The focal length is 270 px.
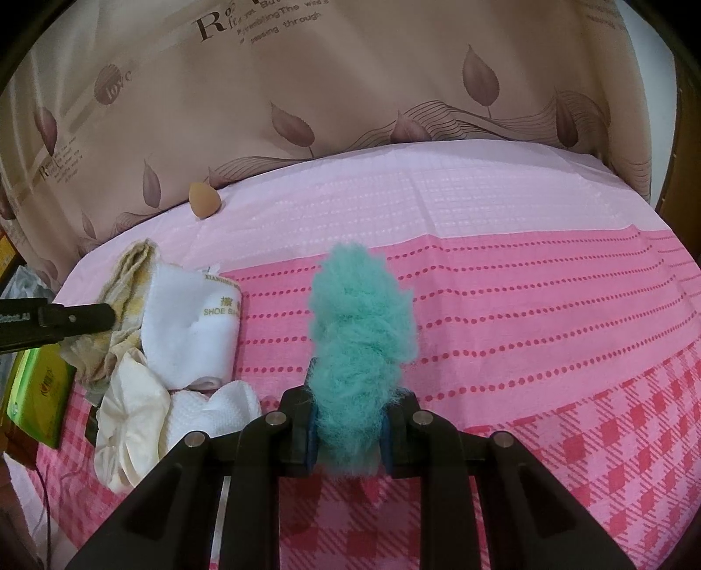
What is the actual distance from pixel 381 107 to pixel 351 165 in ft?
0.294

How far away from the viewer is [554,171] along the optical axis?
0.230 meters

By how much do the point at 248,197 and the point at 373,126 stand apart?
0.185m

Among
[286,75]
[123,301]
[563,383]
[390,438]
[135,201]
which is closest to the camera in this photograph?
[390,438]

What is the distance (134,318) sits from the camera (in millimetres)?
135

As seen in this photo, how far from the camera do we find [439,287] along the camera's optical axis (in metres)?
0.158

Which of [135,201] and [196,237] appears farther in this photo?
[135,201]

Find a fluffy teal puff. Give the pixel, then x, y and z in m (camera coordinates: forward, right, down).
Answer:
(361, 333), at (0.085, 0.004, 0.012)

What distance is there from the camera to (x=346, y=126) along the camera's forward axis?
0.977 ft

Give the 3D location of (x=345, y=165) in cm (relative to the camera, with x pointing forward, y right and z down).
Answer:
(30.6, -0.6, -16.2)

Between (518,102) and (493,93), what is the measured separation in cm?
4.2

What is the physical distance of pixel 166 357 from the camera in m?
0.127

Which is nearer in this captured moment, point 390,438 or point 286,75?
point 390,438

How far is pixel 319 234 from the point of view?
0.221m

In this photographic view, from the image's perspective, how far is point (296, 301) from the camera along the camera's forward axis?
0.175 metres

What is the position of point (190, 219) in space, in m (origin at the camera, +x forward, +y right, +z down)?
(0.330, -0.232, -0.113)

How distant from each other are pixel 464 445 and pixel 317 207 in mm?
238

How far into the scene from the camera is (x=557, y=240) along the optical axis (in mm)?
164
